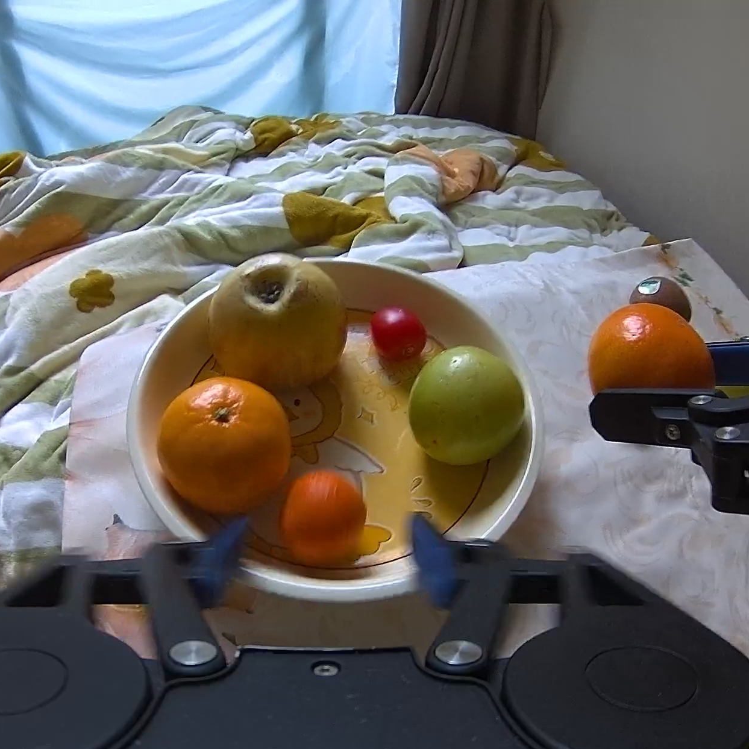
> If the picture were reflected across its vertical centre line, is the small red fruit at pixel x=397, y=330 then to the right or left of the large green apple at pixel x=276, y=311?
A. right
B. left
B. left
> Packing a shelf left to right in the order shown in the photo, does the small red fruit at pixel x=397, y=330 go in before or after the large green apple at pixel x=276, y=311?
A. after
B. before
A. after
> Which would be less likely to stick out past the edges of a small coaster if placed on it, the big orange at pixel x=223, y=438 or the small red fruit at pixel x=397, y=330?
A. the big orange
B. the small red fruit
B. the small red fruit
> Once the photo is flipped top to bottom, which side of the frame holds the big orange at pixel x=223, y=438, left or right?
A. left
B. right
A. left
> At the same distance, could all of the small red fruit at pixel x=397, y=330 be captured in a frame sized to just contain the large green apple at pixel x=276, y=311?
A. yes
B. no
A. yes
